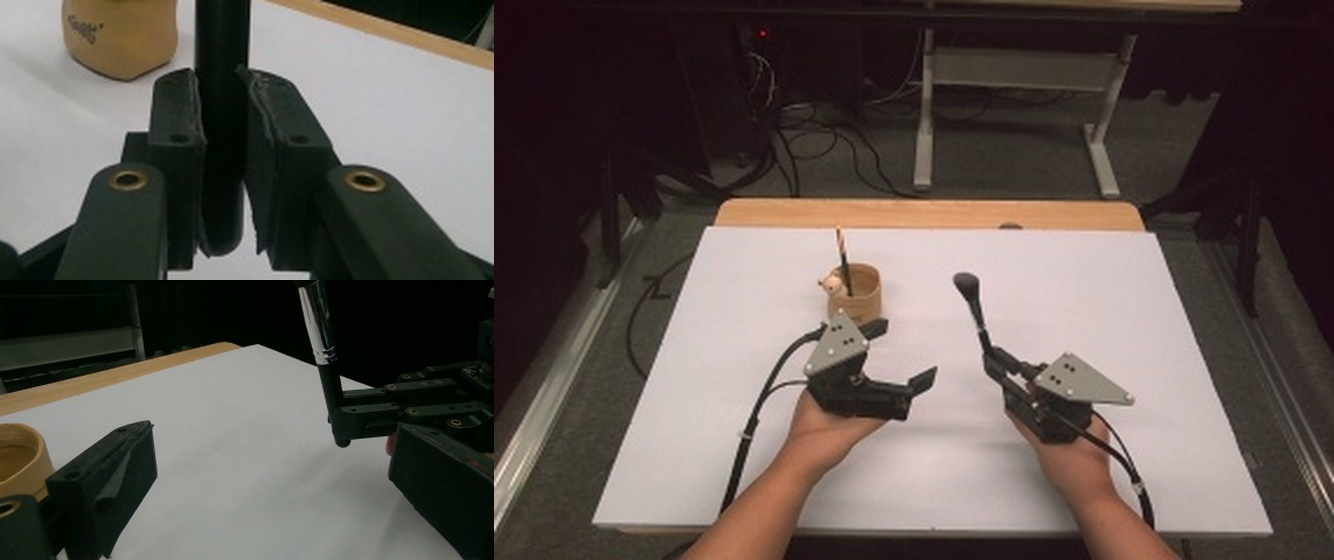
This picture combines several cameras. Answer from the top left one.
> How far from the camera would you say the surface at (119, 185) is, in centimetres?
6 cm
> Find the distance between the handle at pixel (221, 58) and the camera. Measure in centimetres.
9 cm
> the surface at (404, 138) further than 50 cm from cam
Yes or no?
no
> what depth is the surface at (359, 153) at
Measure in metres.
0.27 m
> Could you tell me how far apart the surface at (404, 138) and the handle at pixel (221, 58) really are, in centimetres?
22 cm
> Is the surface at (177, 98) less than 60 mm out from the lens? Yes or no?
no
